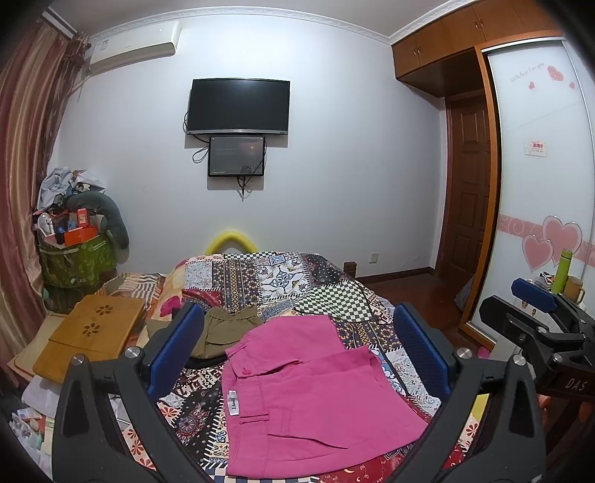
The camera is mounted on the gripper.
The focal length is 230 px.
Of the spot at pixel 267,80 and the spot at pixel 132,394, which one is farther from the camera?
spot at pixel 267,80
Distance of the spot at pixel 366,420 from the lens (millimeters)?
265
The spot at pixel 379,343 from the spot at pixel 314,385, distance (millimeters)?
298
what depth is the spot at pixel 379,343 at
Use millimeters.
573
Figure out whether the spot at pixel 314,385 or the spot at pixel 358,86 is nearer the camera.
spot at pixel 314,385
